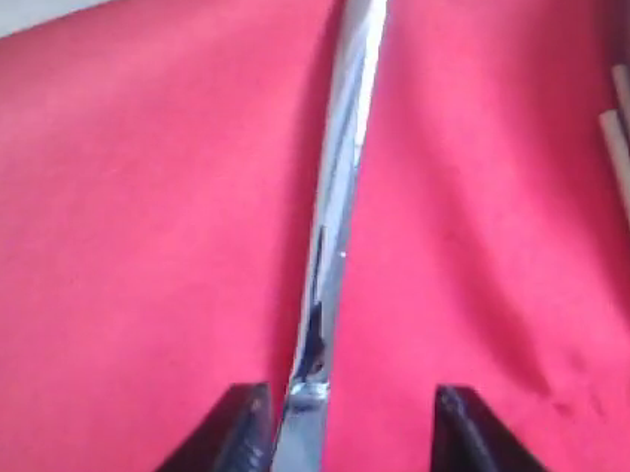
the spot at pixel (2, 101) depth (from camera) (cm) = 19.4
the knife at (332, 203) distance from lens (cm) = 20.1
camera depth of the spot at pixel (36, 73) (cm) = 19.5
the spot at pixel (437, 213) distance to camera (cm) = 20.6
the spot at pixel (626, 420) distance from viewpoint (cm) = 21.5
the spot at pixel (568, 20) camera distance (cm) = 21.0
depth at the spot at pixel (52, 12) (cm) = 19.6
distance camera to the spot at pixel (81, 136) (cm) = 19.1
